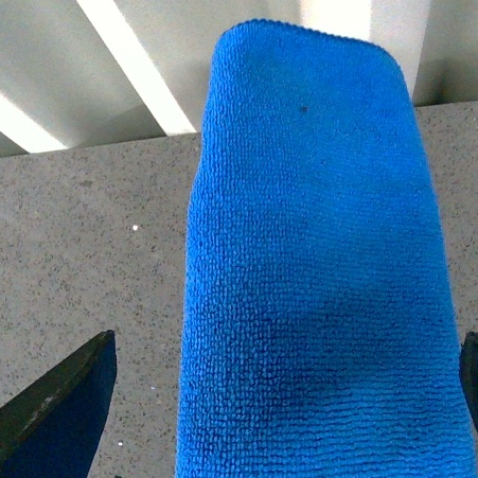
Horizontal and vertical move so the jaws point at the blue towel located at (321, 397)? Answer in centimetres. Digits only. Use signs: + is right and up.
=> [+1.6, -3.6]
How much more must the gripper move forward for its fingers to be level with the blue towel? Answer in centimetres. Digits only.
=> 1.7
